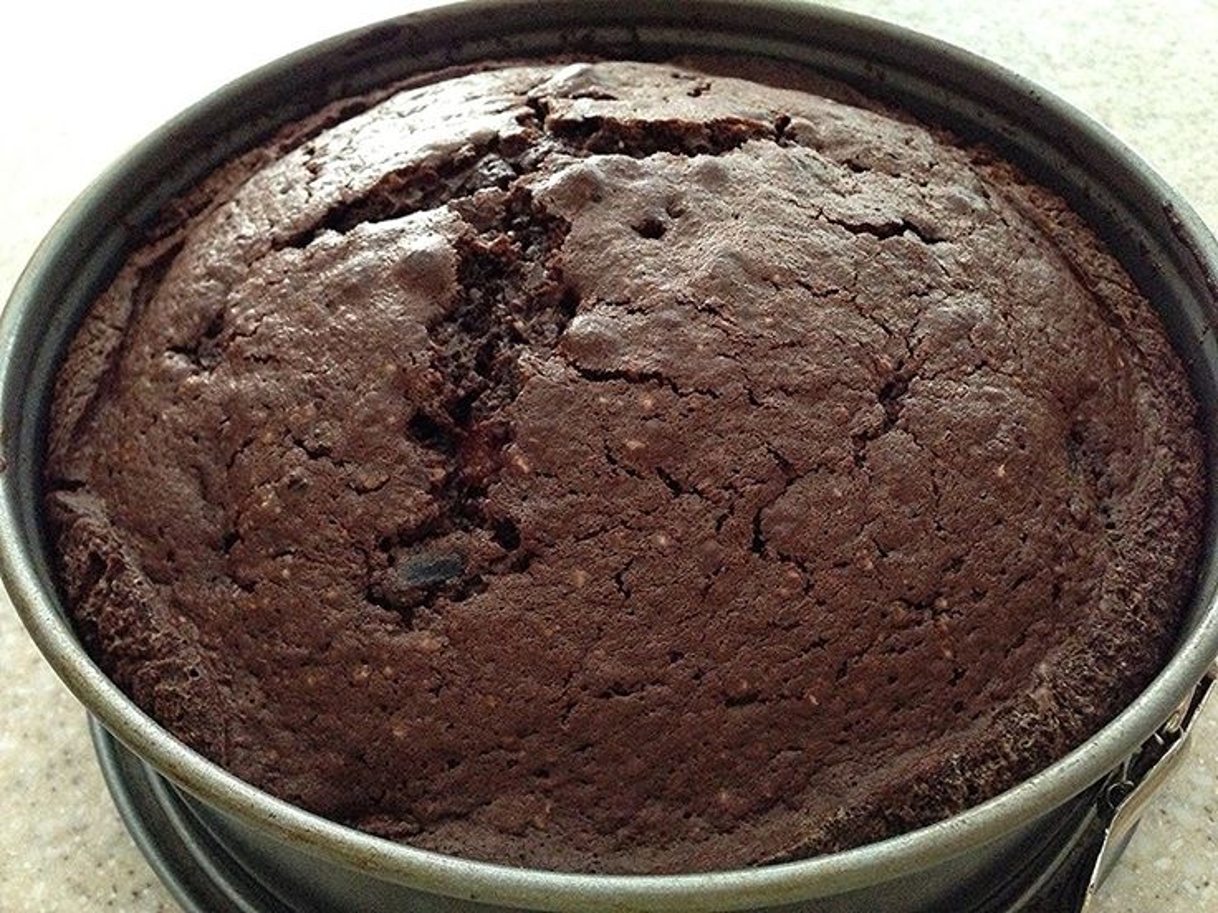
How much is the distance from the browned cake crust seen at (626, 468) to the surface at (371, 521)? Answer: roughly 50 millimeters
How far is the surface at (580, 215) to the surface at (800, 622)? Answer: roughly 91 millimeters
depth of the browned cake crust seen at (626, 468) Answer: roughly 398 millimeters
